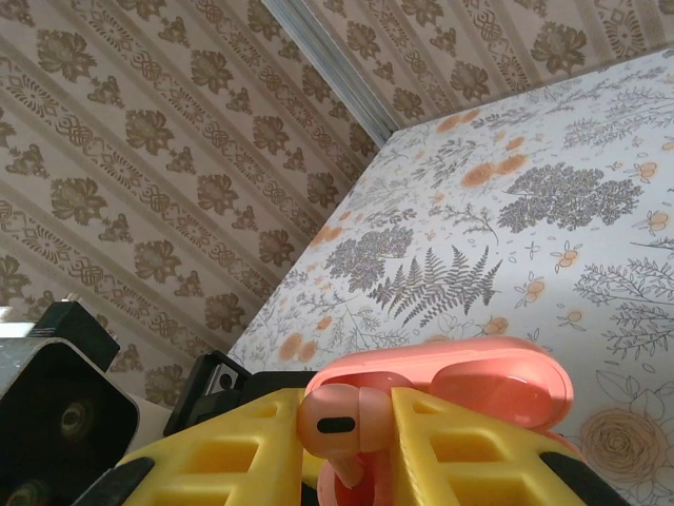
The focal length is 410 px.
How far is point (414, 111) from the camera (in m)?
0.76
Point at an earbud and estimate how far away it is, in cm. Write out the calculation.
Location: (344, 421)
Edges: (317, 456), (378, 390)
Size in the image = sqrt((378 - 317)^2 + (456 - 390)^2) = 90 px
Actual size ≈ 1.8 cm
Depth = focal length * actual size / size in the image = 410 * 1.8 / 90 = 8.2 cm
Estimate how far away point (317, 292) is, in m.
0.56
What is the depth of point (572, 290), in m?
0.30
